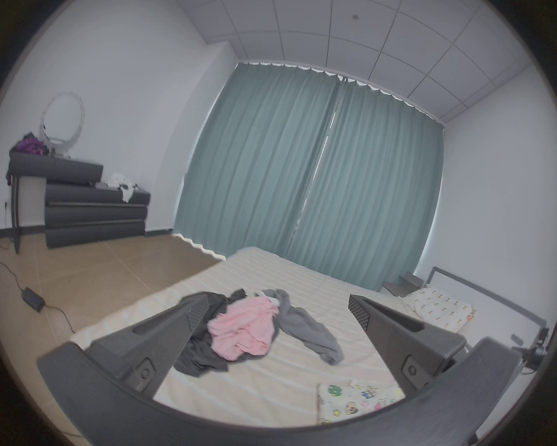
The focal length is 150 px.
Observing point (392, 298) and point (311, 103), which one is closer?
point (392, 298)

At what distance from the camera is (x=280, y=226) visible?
1.70m

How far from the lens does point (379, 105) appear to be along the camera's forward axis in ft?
4.58

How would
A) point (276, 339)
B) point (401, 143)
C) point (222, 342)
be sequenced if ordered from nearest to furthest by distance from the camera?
point (222, 342)
point (276, 339)
point (401, 143)

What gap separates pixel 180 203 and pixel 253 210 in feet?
3.67

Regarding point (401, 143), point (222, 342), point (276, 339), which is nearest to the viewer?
point (222, 342)

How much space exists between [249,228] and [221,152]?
3.470 feet

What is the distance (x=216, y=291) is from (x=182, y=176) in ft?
5.93

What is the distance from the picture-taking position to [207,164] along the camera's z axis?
1794 millimetres

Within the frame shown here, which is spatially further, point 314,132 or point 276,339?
point 314,132

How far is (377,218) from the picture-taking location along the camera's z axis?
1.52 m

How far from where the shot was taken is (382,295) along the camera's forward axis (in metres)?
1.18

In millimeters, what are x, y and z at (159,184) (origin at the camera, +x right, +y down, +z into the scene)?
(-1435, -466, 1521)

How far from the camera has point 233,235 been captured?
1.80 meters

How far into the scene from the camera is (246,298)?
0.54 m

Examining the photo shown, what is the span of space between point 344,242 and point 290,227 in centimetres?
63.7

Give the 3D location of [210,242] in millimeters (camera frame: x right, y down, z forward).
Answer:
(-881, 261, 1871)

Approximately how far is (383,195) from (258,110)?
6.089 feet

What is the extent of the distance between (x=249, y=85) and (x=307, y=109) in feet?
3.07

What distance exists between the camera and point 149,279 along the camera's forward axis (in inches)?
37.33

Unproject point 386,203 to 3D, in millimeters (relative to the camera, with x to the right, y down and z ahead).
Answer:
(1254, -222, 1495)

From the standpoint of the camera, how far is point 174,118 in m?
1.33
